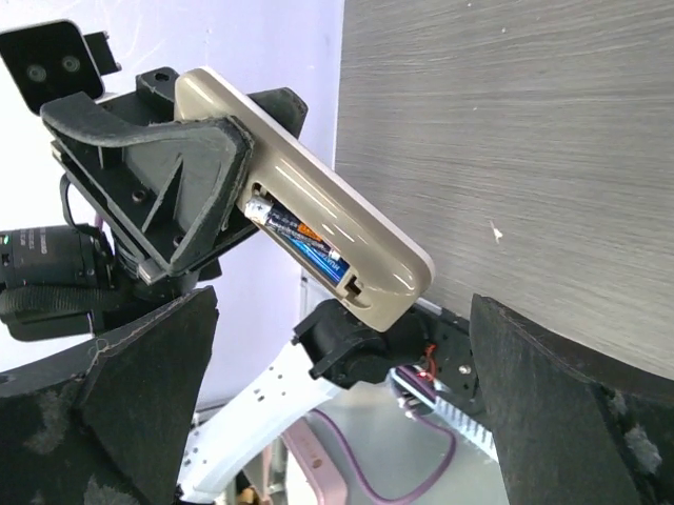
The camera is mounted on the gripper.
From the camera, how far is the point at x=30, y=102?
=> About 0.237 m
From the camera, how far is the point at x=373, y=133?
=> About 0.600 m
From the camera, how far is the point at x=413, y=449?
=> About 0.576 m
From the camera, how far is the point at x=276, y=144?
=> About 0.174 m
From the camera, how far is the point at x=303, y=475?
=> About 0.743 m
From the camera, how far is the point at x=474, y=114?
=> About 0.451 m
